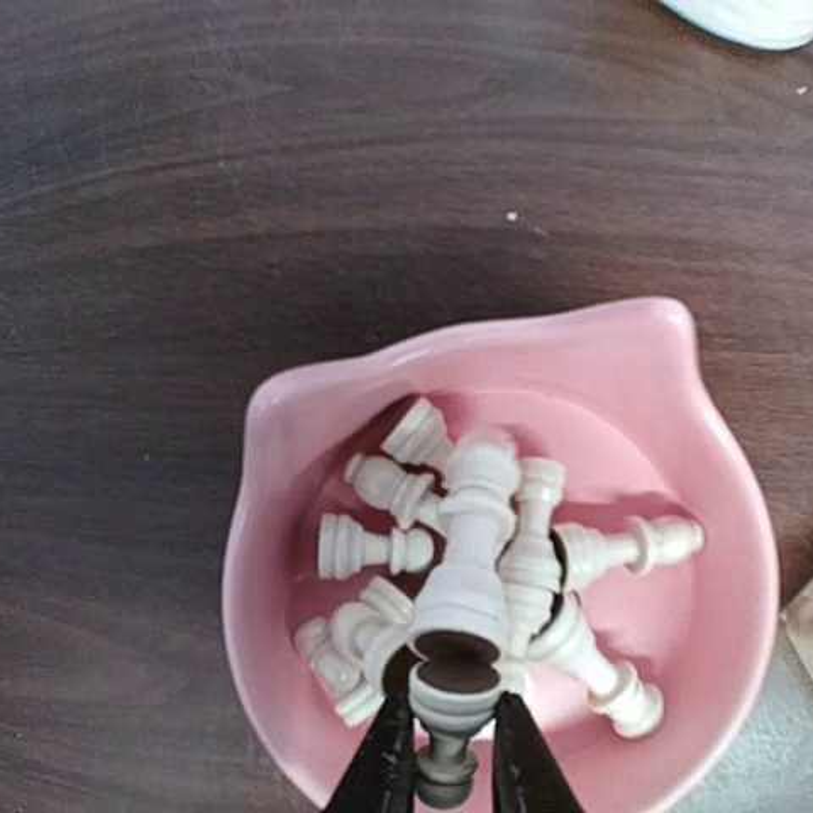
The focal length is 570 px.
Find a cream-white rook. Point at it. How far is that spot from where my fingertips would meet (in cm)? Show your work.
Where the fingertips would meet: pixel (455, 718), depth: about 9.3 cm
Cream-white rook: pixel (349, 549), depth: about 12.9 cm
Forward = object depth - fingertip depth = 12.9 - 9.3 = 3.6 cm
Right of the fingertips: about -2.4 cm
Down from the fingertips: about -2.4 cm
Total distance = sqrt(forward^2 + right^2 + down^2) = sqrt(3.6^2 + (-2.4)^2 + (-2.4)^2) = 4.9 cm
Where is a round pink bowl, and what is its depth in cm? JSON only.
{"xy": [597, 388], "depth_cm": 13.1}
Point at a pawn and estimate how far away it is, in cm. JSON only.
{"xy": [620, 695], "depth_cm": 12.6}
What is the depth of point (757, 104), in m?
0.172
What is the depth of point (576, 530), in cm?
13.2
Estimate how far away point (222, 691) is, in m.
0.147
